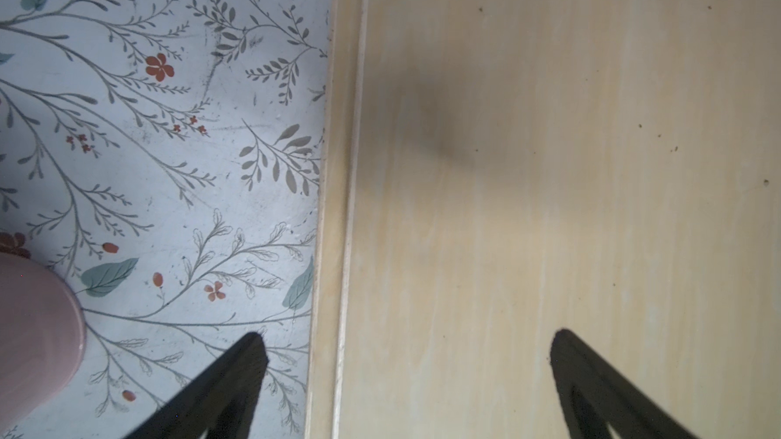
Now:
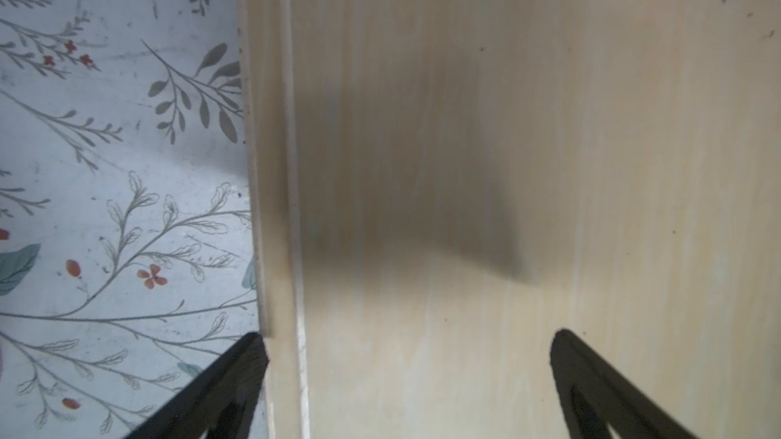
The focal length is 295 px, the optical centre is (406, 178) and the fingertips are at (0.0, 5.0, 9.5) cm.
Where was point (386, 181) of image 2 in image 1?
[407, 232]
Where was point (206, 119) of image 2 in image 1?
[276, 175]
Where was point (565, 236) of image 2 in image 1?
[532, 283]
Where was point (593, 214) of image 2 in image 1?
[553, 268]
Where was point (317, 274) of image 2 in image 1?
[358, 293]
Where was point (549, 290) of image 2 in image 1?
[520, 320]
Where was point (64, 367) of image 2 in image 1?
[131, 362]
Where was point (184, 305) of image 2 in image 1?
[235, 317]
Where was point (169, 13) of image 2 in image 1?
[263, 102]
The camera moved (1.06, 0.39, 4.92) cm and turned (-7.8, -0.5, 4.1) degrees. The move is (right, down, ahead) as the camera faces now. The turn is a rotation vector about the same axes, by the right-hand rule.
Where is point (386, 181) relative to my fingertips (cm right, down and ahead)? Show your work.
In image 1: (407, 232)
Lens distortion: small
Corrected for the turn = (407, 232) rotated by (7.8, 0.5, -4.1) degrees = (412, 191)
Shift in x = 412 - 386 = 26 px
Pixels from centre = 412 - 406 = 6 px
Depth = (focal length * move right - pixels from centre * move ahead) / shift = (295 * 1.06 - 6 * 4.92) / 26 = (312.7 - 29.52) / 26 = 283.18 / 26 = 10.9 cm
Right of the camera = (x - centre x) * depth / focal length = (386 - 406) * 10.9 / 295 = -0.7 cm
Down from the camera = (y - centre y) * depth / focal length = (181 - 178) * 10.9 / 295 = 0.1 cm
Offset = (right, down, depth) - fingertips = (-0.7, 0.1, 10.9) - (0.0, 5.0, 9.5) = (-0.7, -4.9, 1.4) cm
Is that point where the fingertips would close? no
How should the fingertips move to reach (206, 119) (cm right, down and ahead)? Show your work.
In image 1: (276, 175)
Lens distortion: small
Corrected for the turn = (276, 175) rotated by (7.8, 0.5, -4.1) degrees = (277, 144)
Shift in x = 277 - 206 = 71 px
Pixels from centre = 277 - 406 = -129 px
Depth = (focal length * move right - pixels from centre * move ahead) / shift = (295 * 1.06 - (-129) * 4.92) / 71 = (312.7 - (-634.68)) / 71 = 947.38 / 71 = 13.3 cm
Right of the camera ≈ -9.0 cm
Down from the camera ≈ -2.5 cm
Offset = (right, down, depth) - fingertips = (-9.0, -2.5, 13.3) - (0.0, 5.0, 9.5) = (-9.0, -7.5, 3.8) cm
Is that point where the fingertips would close? no
